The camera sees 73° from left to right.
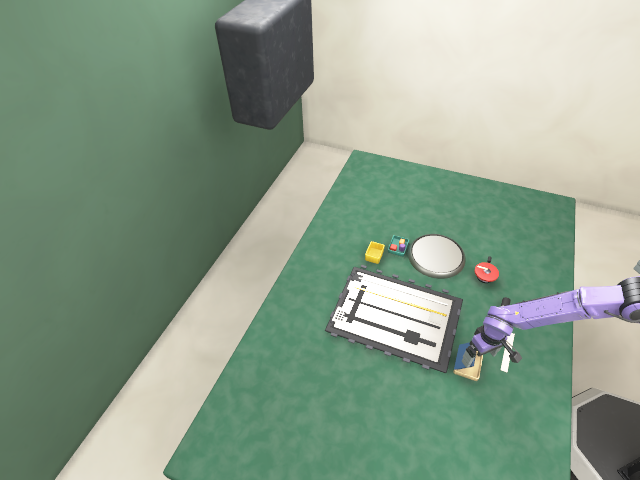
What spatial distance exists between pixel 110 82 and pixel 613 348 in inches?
107.41

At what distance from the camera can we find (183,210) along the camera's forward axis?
229.0 centimetres

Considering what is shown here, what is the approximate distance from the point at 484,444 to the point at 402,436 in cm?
24.3

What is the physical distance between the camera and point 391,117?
10.383 ft

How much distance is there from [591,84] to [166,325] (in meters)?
2.829

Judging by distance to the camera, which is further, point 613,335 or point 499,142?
point 499,142

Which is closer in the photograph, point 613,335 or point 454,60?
point 613,335

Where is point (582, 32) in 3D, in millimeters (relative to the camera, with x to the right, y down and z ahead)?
(1437, -1136, 2346)

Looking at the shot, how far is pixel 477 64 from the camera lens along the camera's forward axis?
8.768 ft

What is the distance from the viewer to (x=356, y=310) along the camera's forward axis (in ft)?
5.233

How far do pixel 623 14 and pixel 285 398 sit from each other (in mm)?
2525

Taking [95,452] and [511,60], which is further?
[511,60]

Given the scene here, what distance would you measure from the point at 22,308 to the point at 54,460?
0.817 m

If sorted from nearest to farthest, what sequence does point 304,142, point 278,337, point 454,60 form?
point 278,337 < point 454,60 < point 304,142

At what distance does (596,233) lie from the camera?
285.6 centimetres

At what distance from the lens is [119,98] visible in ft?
5.544

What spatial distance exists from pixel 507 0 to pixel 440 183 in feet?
3.871

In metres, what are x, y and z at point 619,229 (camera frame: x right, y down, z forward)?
(2.009, -0.070, 2.875)

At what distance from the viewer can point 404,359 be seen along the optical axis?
1.457 meters

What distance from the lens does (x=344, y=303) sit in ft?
5.316

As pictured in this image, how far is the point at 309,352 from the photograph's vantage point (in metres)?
1.500

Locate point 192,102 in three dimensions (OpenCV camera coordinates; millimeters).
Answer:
(-630, -679, 2117)

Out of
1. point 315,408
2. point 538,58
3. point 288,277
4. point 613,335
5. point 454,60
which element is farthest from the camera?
point 454,60
